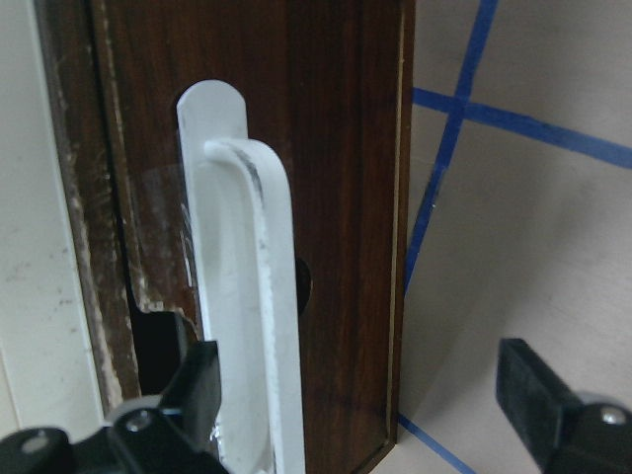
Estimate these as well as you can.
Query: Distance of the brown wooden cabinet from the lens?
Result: Depth: 8.9 inches.
